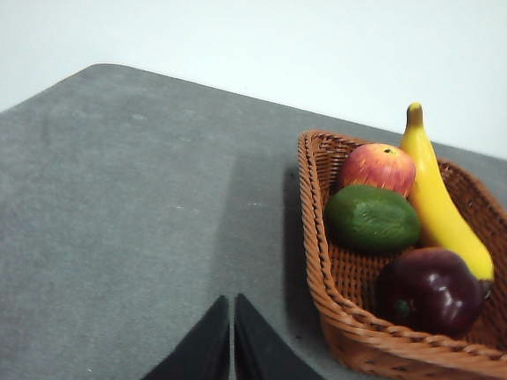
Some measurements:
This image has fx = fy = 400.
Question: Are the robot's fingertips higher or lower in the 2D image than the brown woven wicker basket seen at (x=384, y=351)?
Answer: higher

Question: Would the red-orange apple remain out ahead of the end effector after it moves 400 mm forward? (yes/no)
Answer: no

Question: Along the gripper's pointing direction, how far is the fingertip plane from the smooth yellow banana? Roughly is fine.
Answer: 249 mm

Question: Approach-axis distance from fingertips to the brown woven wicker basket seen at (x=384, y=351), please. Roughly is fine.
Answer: 66 mm

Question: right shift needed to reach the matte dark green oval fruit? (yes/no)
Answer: yes

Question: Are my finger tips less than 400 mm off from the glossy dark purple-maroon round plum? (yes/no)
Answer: yes

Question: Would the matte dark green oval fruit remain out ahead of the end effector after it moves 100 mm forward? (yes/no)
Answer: yes

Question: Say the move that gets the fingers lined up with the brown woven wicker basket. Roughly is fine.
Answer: right by 78 mm, down by 71 mm

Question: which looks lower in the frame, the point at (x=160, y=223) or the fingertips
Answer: the fingertips

